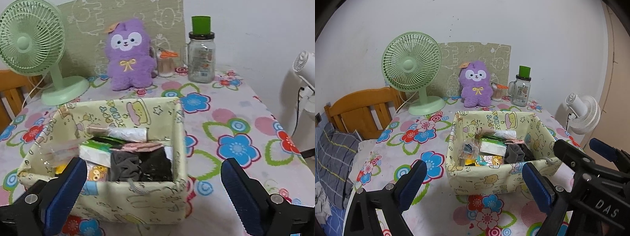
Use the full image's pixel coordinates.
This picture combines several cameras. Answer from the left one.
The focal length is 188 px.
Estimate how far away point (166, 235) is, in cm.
19.4
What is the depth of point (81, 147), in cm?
24.3
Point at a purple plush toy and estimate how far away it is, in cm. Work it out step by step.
Position in the image: (129, 54)
Opposite edges: (108, 60), (150, 50)
Size in the image = sqrt((150 - 108)**2 + (60 - 50)**2) = 43 px
True size ~ 12.4 cm
Distance from the camera = focal length * true size / size in the image = 188 * 12.4 / 43 = 54.2 cm
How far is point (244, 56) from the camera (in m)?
0.616
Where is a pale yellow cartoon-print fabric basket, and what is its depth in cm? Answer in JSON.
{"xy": [124, 204], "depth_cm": 17.0}
